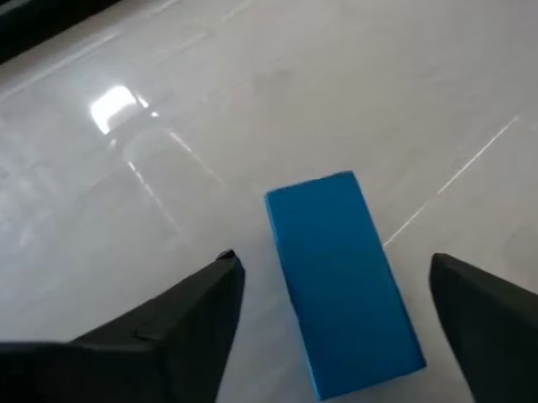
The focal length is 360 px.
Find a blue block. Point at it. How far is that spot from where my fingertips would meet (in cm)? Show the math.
Where the fingertips would meet: pixel (339, 268), depth ~ 11.0 cm
Blue block: pixel (363, 352), depth ~ 9.0 cm
Forward = object depth - fingertip depth = 9.0 - 11.0 = -2.0 cm
Right of the fingertips ~ 0.4 cm
Down from the fingertips ~ 1.7 cm
Total distance = sqrt(forward**2 + right**2 + down**2) = sqrt((-2.0)**2 + 0.4**2 + 1.7**2) = 2.7 cm
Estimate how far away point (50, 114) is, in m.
0.153
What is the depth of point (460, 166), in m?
0.139
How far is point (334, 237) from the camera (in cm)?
10.1
